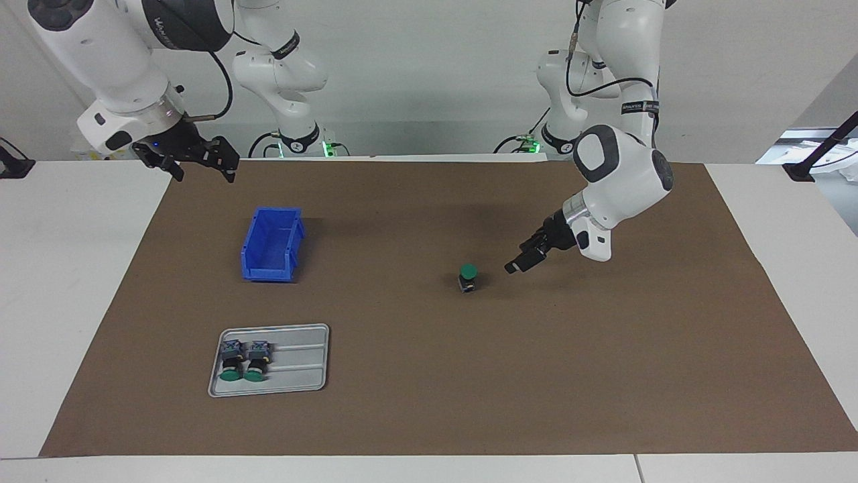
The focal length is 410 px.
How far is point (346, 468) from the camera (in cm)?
76.8
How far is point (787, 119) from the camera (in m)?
1.970
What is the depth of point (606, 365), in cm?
88.7
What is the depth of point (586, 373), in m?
0.879
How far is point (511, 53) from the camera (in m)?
1.633
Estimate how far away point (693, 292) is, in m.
1.000
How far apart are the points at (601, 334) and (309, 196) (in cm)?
83.2
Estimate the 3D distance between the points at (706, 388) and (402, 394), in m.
0.637
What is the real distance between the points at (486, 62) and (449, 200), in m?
0.810
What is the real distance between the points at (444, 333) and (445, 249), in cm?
22.8
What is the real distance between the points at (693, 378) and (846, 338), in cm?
40.6
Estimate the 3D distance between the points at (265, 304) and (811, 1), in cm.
214.0
